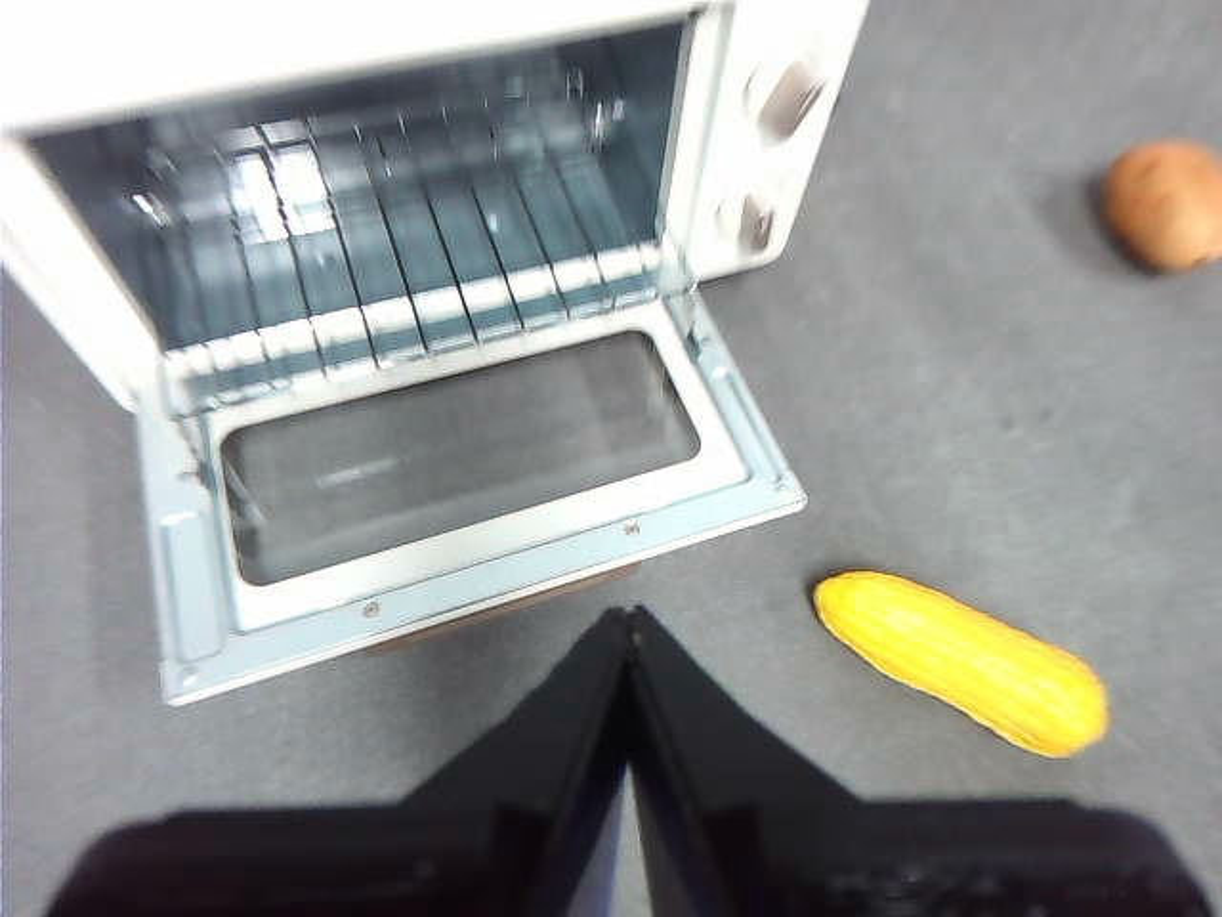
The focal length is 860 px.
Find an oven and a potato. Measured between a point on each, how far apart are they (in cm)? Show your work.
Oven: at (375, 272), depth ≈ 45.5 cm
Potato: at (1165, 186), depth ≈ 51.5 cm
Gap across the image ≈ 45.5 cm
Depth gap = 51.5 - 45.5 = 6.0 cm
Total distance = √(gap across the image² + depth gap²) = √(45.5² + 6.0²) = 45.9 cm
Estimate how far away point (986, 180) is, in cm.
58.4
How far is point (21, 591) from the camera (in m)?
0.419
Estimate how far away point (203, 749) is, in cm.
39.2
